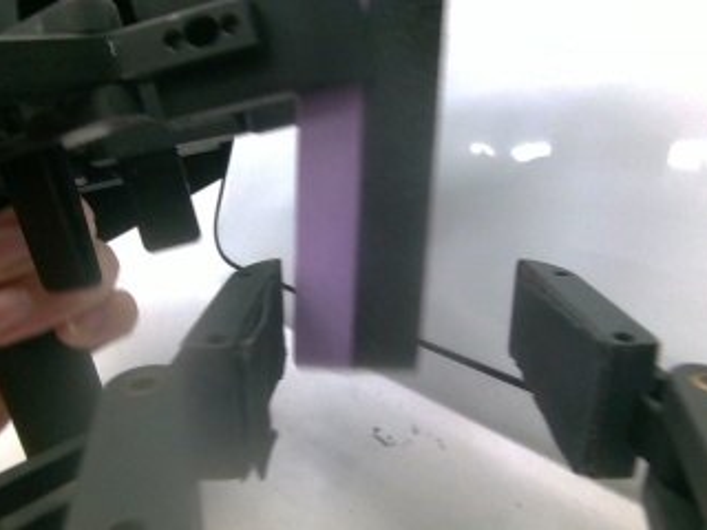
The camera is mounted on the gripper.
So how far is the surface at (679, 179) from the eraser located at (332, 221)? No need to be exact. about 12cm
Please identify which of the surface at (85, 312) and the eraser located at (332, 221) is nearest the camera. the eraser located at (332, 221)
I want to know how far the surface at (478, 36) is from the surface at (303, 98). No need to be exact. about 15cm
How far are the surface at (644, 171) and the surface at (171, 480) from each other? No need to be exact. about 15cm
the depth at the surface at (679, 179)? No need to be exact. about 14cm
Which of the two, the surface at (644, 171) or the surface at (478, 36), is further from the camera? the surface at (478, 36)
Distance from the surface at (193, 272) to the surface at (85, 312)? No need to be exact. about 23cm
Hey, which is nearer the camera, the surface at (193, 272) or the surface at (171, 480)? the surface at (171, 480)
